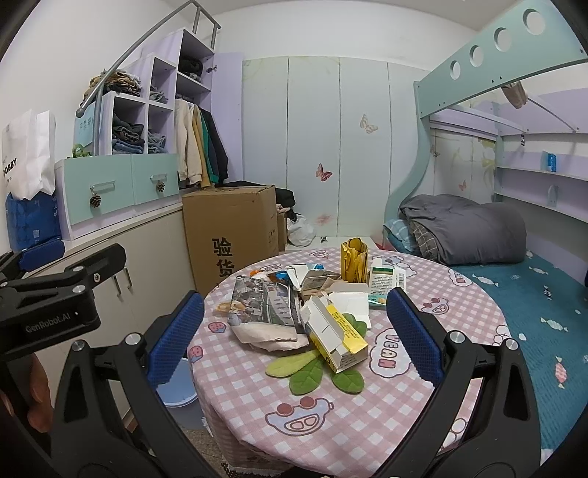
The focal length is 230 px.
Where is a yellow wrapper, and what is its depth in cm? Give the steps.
Location: (354, 259)
Edges: (340, 260), (368, 260)
Span in pixels = 368 - 340 = 28 px
Actual span ~ 4.9 cm
Depth = focal length * actual span / span in pixels = 230 * 4.9 / 28 = 40.2 cm
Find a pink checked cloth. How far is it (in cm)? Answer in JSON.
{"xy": [323, 416], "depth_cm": 16.8}
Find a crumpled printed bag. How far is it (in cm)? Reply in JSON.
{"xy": [265, 311], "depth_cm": 30.7}
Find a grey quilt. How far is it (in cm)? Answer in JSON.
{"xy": [467, 228], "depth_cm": 99.5}
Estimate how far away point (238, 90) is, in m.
1.491
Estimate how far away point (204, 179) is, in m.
1.270
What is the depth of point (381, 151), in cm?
156.8
